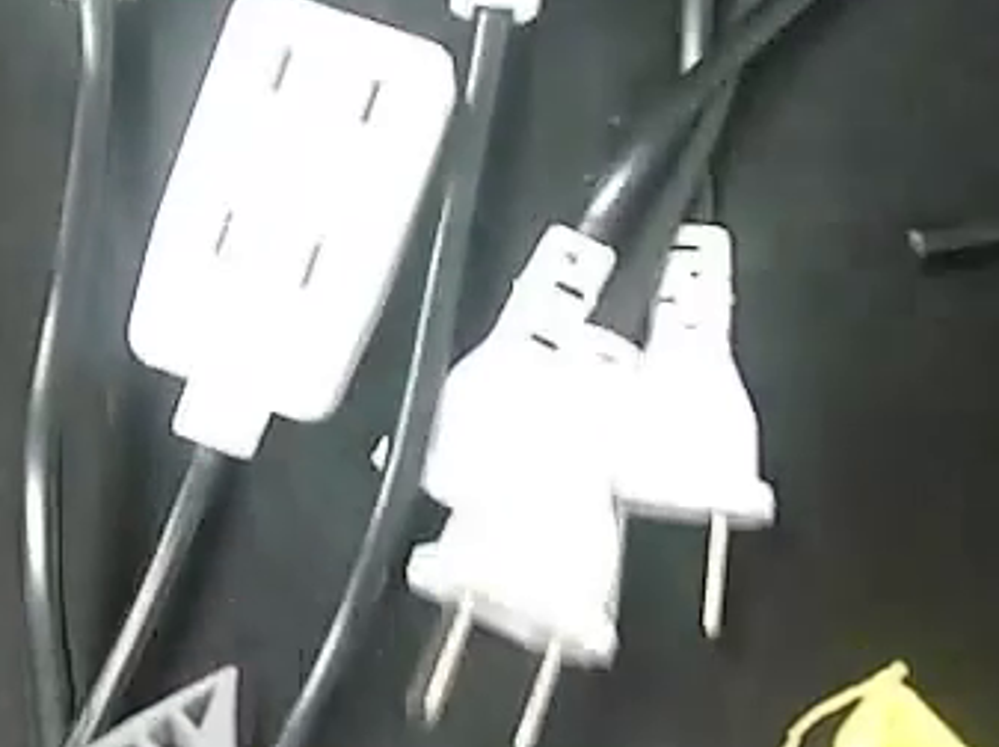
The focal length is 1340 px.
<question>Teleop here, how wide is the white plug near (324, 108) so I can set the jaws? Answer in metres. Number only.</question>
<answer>0.031</answer>
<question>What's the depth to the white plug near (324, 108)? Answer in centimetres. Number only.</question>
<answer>16.7</answer>
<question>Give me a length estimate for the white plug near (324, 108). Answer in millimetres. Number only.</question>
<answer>57</answer>
